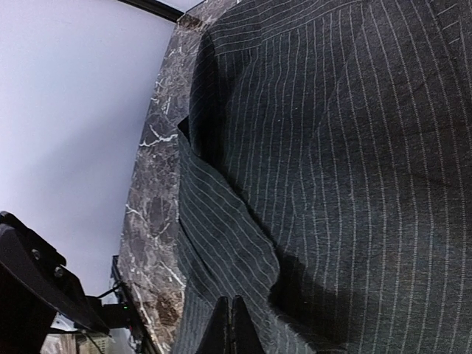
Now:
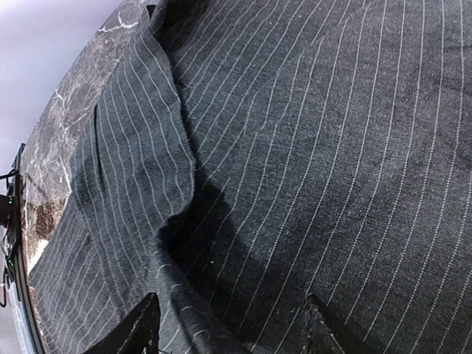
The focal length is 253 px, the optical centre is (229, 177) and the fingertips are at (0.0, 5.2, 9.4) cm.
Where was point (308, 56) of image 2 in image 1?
[314, 149]
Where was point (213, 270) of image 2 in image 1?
[307, 307]
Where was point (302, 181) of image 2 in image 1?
[340, 237]
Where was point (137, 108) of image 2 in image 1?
[215, 216]
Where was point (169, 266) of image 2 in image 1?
[281, 315]
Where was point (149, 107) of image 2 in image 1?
[223, 213]
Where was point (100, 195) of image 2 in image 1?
[213, 283]
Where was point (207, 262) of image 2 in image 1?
[302, 303]
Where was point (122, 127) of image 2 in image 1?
[210, 233]
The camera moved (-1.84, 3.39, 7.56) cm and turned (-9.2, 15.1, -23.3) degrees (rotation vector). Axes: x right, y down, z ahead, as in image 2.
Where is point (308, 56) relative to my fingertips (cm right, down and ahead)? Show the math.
In image 1: (314, 149)
Lens distortion: too large to triangulate
Estimated depth: about 13.1 cm
Right of the camera: about 4.6 cm
Down from the camera: about -7.1 cm
From the fingertips = (right, down, depth) - fingertips = (4.6, -7.1, 13.1) - (0.0, 5.2, 9.4) = (4.6, -12.3, 3.7) cm
Between the fingers? no
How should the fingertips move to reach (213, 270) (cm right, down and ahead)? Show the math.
In image 1: (307, 307)
Lens distortion: too large to triangulate
Estimated depth: about 13.1 cm
Right of the camera: about -0.9 cm
Down from the camera: about 5.0 cm
From the fingertips = (right, down, depth) - fingertips = (-0.9, 5.0, 13.1) - (0.0, 5.2, 9.4) = (-0.9, -0.2, 3.7) cm
Between the fingers? no
